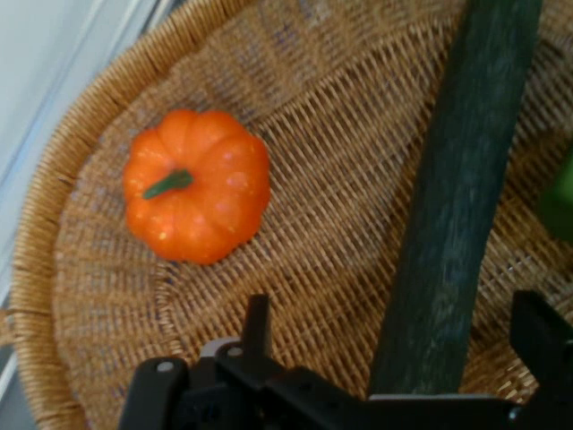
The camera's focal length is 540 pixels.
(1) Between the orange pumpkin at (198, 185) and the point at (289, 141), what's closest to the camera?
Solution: That's the orange pumpkin at (198, 185).
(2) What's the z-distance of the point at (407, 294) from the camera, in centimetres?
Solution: Estimated at 24.1 cm.
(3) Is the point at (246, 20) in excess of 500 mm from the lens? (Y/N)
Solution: N
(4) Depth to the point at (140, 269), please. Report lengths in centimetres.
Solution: Maybe 31.0 cm.
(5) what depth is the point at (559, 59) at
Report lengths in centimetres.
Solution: Its depth is about 28.3 cm.
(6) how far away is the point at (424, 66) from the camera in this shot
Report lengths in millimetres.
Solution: It's roughly 305 mm from the lens.
